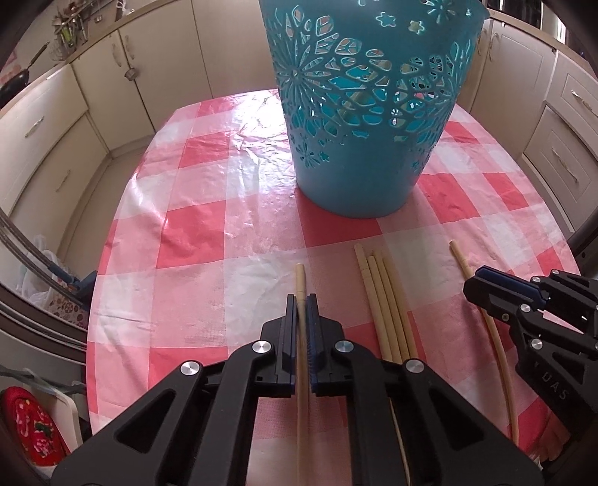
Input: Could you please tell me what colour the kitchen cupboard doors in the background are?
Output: Off-white
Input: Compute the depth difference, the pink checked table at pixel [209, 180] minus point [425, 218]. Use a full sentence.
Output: The depth gap between point [425, 218] and the farther pink checked table at pixel [209, 180] is 32 millimetres.
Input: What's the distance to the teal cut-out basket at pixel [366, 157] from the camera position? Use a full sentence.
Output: The depth of the teal cut-out basket at pixel [366, 157] is 121 millimetres.
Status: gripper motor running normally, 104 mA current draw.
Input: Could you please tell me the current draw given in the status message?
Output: 104 mA
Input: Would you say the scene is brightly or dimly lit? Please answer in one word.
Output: Brightly
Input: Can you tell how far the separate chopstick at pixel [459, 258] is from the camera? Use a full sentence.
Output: The separate chopstick at pixel [459, 258] has a depth from the camera of 148 millimetres.
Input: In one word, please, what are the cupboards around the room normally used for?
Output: Storage
